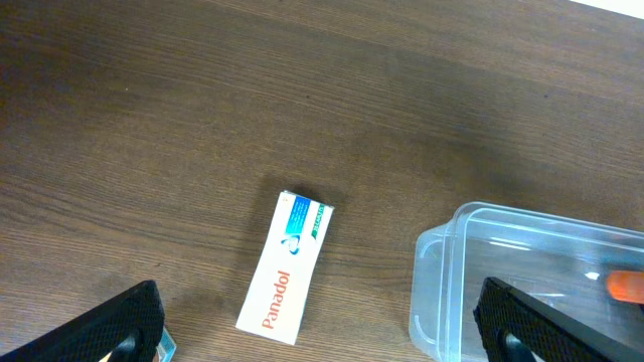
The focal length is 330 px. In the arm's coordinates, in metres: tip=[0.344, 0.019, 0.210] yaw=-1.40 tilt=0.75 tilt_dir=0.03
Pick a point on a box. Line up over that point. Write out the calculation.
Box: pixel (269, 318)
Spot straight below the gripper: (292, 284)
Offset right in the image ≈ -0.018 m
Offset up in the image ≈ -0.027 m
Image right, in the arm's axes = (cos(yaw), sin(yaw)) = (cos(-1.40), sin(-1.40)) = (0.170, -0.985)
Image up, in the arm's axes = (-sin(yaw), cos(yaw)) = (0.985, 0.170)
Move = offset right × image right + offset up × image up = -0.018 × (0.170, -0.985) + (-0.027) × (0.985, 0.170) = (-0.030, 0.013) m
New position = tip + move = (0.344, 0.019) + (-0.030, 0.013) = (0.314, 0.032) m
Distance to move = √((-0.030)² + 0.013²) = 0.033 m
Lined up to begin with (within 0.02 m)? 0.033 ≥ 0.02, so no
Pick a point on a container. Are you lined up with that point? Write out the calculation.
Container: pixel (550, 254)
Spot straight below the gripper: (292, 284)
Offset right in the image ≈ 0.278 m
Offset up in the image ≈ 0.030 m
Image right, in the arm's axes = (cos(yaw), sin(yaw)) = (cos(-1.40), sin(-1.40)) = (0.170, -0.985)
Image up, in the arm's axes = (-sin(yaw), cos(yaw)) = (0.985, 0.170)
Move = offset right × image right + offset up × image up = 0.278 × (0.170, -0.985) + 0.030 × (0.985, 0.170) = (0.077, -0.269) m
New position = tip + move = (0.344, 0.019) + (0.077, -0.269) = (0.421, -0.250) m
Distance to move = √(0.077² + (-0.269)²) = 0.280 m
Lined up (within 0.02 m)? 0.280 ≥ 0.02, so no
